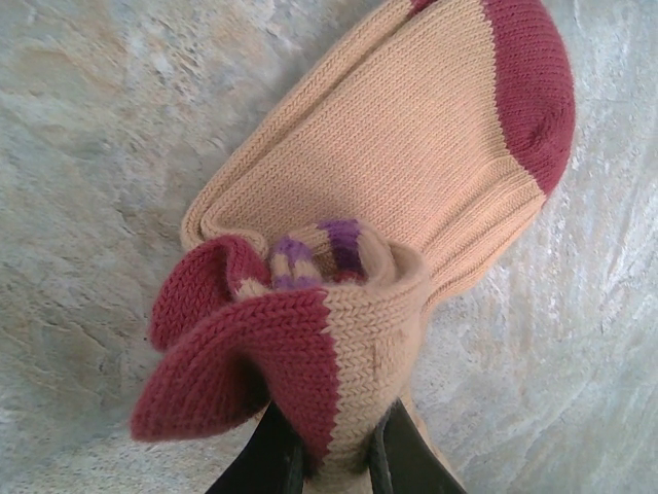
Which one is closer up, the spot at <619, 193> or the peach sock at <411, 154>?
The peach sock at <411, 154>.

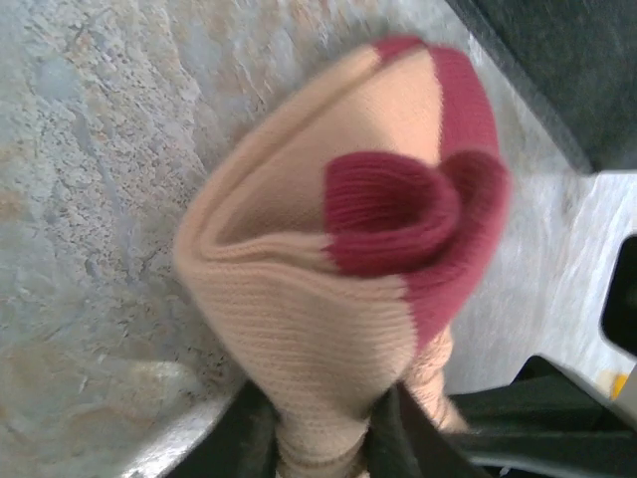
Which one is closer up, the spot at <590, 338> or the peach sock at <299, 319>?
The peach sock at <299, 319>.

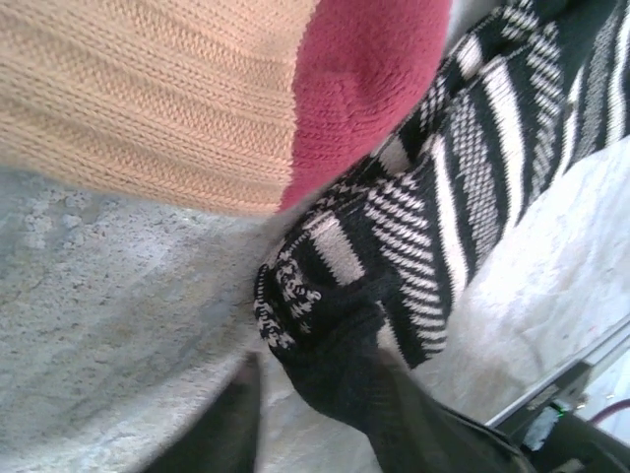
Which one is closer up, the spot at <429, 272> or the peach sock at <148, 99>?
The peach sock at <148, 99>.

